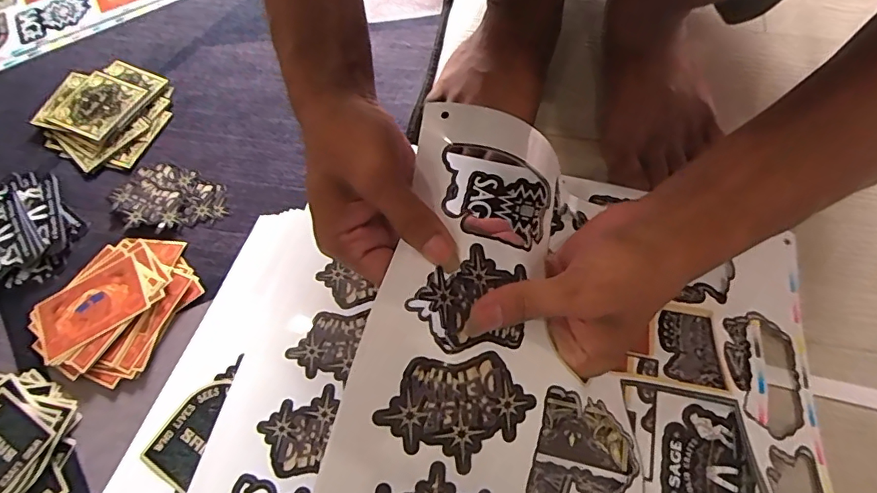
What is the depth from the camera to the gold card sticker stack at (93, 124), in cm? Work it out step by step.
Opposite edges: (158, 74), (82, 172)
Physical size parallel to the image plane ≈ 11.6 cm
Size in the image = √((158 − 82)² + (172 − 74)²) = 124 px
Focal length ≈ 490 px
Distance from the camera = focal length × physical size ÷ size in the image = 490 × 11.6 ÷ 124 = 45.8 cm
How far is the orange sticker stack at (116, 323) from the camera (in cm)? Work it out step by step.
Opposite edges: (45, 364), (187, 243)
Physical size parallel to the image plane ≈ 14.1 cm
Size in the image = √((187 − 45)² + (364 − 243)²) = 187 px
Distance from the camera = focal length × physical size ÷ size in the image = 490 × 14.1 ÷ 187 = 36.9 cm
